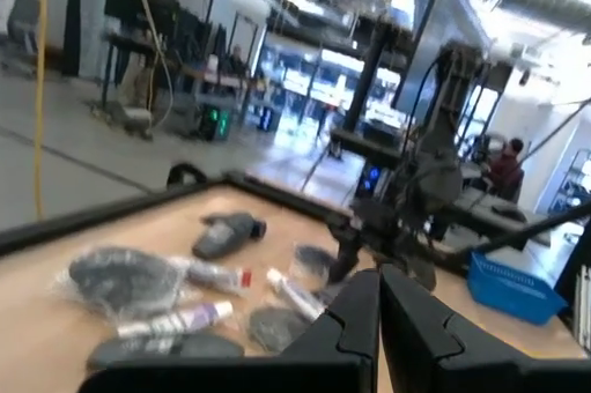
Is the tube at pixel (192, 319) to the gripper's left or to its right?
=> left
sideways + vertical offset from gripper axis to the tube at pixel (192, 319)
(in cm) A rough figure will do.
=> 15 to the left, then 16 down
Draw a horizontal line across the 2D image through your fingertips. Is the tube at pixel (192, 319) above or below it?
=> below
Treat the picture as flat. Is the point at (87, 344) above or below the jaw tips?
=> below
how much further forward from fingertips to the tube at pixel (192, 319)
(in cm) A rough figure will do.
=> 20
